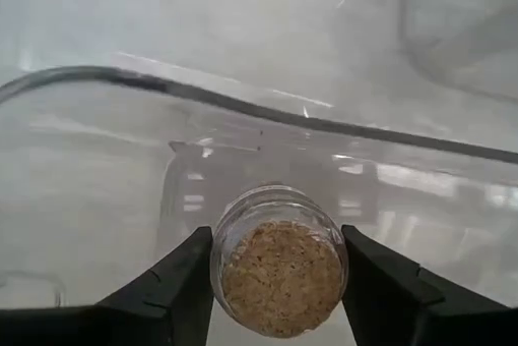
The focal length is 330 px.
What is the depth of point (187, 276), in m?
0.071
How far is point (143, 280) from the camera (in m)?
0.070
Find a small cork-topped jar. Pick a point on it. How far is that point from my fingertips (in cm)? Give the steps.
Where the fingertips would meet: at (276, 240), depth ≈ 10.9 cm
Small cork-topped jar: at (279, 249), depth ≈ 9.2 cm
Forward = object depth - fingertip depth = 9.2 - 10.9 = -1.7 cm
Right of the fingertips ≈ -0.1 cm
Down from the fingertips ≈ 0.0 cm
Total distance = √(forward² + right² + down²) = √((-1.7)² + (-0.1)² + 0.0²) = 1.7 cm
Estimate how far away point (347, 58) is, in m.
0.151
